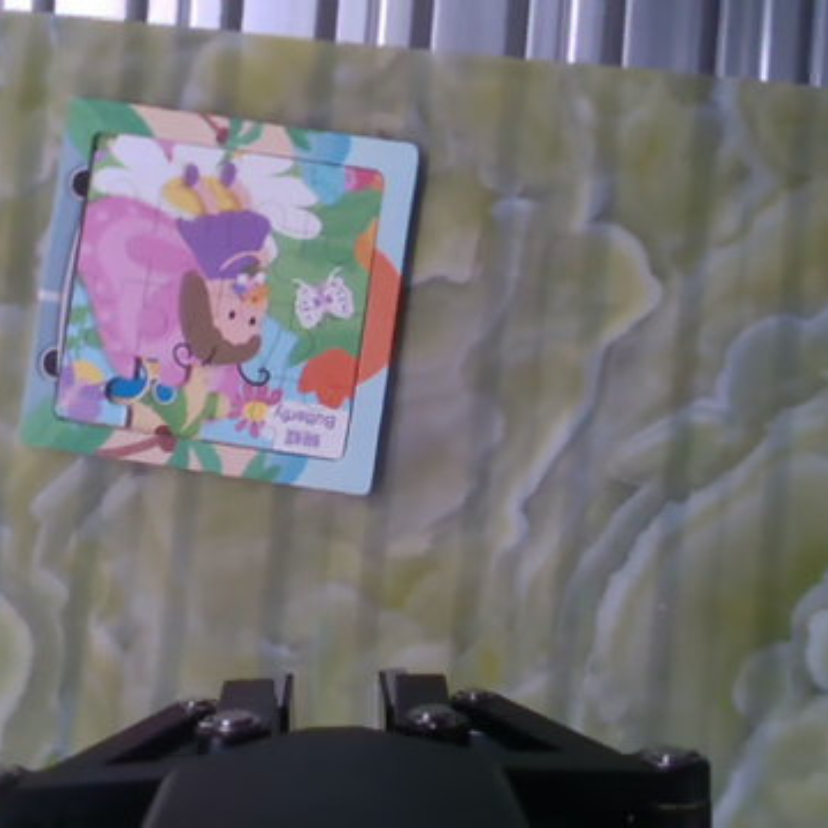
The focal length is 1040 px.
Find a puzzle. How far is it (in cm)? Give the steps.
Position in the image: (219, 290)
Opposite edges: (45, 271), (394, 319)
Apparent span = sqrt((394 - 45)^2 + (319 - 271)^2) = 352 px
True span: about 14.7 cm
Distance from the camera = focal length * true span / apparent span = 1040 * 14.7 / 352 = 43.4 cm
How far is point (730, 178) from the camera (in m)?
0.433
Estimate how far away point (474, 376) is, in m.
0.432
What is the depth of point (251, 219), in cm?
43.2
